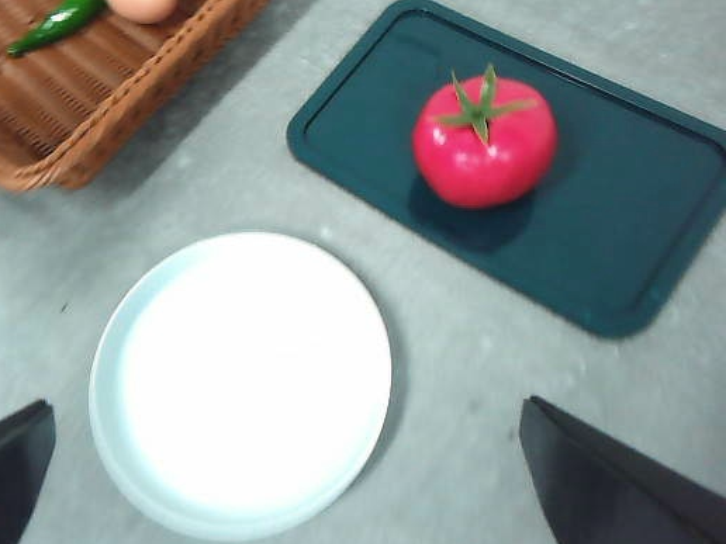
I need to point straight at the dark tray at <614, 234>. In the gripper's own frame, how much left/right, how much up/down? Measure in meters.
0.202 m right, then 0.052 m down
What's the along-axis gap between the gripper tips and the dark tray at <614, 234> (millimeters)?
~271 mm
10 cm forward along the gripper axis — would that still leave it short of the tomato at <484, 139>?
Yep
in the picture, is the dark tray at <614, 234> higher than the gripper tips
Yep
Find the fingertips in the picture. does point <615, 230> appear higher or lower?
Higher
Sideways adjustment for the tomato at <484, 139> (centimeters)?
11.3 cm right
